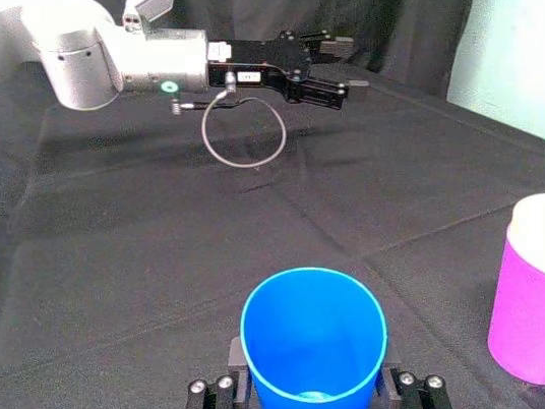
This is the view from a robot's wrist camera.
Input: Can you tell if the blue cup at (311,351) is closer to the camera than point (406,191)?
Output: yep
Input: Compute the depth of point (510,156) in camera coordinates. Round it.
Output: 18 inches
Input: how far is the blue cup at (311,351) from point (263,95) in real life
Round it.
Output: 22 inches
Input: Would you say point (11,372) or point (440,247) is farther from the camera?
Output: point (440,247)
